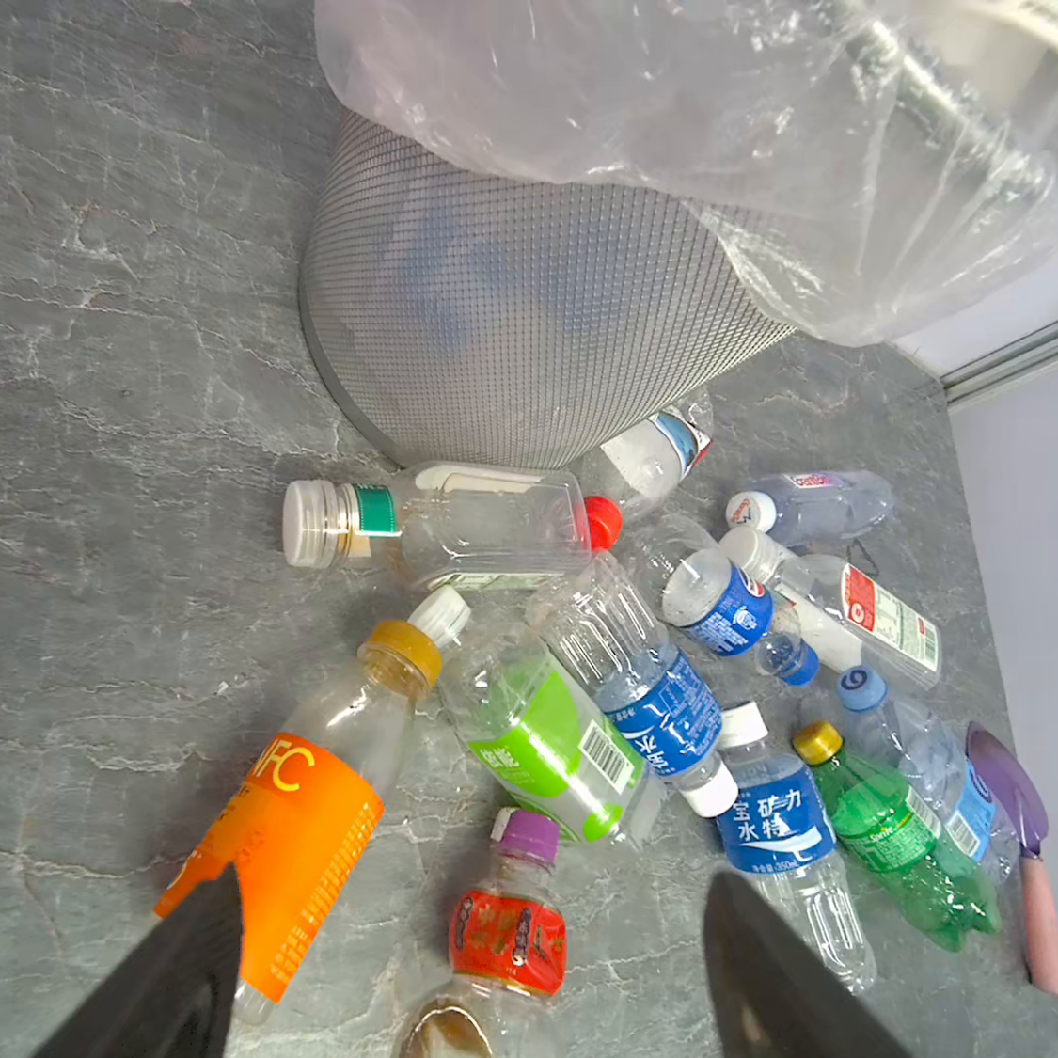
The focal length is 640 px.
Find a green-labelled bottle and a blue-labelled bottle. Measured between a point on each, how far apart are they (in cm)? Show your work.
Green-labelled bottle: at (888, 829), depth ≈ 44.2 cm
Blue-labelled bottle: at (592, 621), depth ≈ 35.9 cm
Difference across the image ≈ 26.5 cm
Depth difference = 44.2 − 35.9 = 8.3 cm
Straight-line distance = √(difference across the image² + depth difference²) = √(26.5² + 8.3²) = 27.8 cm
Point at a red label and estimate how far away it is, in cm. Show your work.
Pixel: (505, 930)
Edges: (451, 923), (565, 955)
Span in pixels = √((565 − 451)² + (955 − 923)²) = 118 px
Physical span ≈ 5.5 cm
Distance = focal length × physical span ÷ span in pixels = 640 × 5.5 ÷ 118 = 29.8 cm
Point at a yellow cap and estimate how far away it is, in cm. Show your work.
Pixel: (399, 637)
Edges: (376, 627), (441, 667)
Span in pixels = √((441 − 376)² + (667 − 627)²) = 76 px
Physical span ≈ 3.6 cm
Distance = focal length × physical span ÷ span in pixels = 640 × 3.6 ÷ 76 = 30.3 cm
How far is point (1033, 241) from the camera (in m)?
0.18
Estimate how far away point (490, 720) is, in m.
0.31
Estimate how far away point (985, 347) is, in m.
0.80
